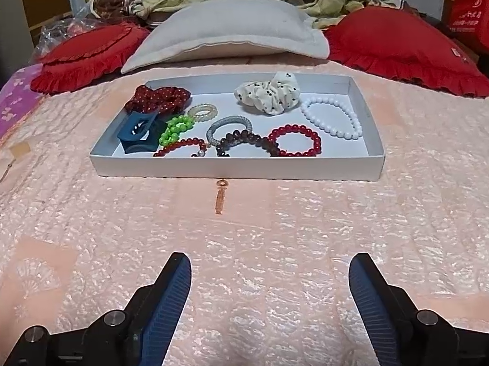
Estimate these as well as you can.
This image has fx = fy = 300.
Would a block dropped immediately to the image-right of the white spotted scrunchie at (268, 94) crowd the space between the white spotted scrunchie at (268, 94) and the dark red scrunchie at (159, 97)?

No

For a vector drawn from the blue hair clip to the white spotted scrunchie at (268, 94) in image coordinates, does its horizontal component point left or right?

Right

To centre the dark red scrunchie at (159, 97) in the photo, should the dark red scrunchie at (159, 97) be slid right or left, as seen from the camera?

Right

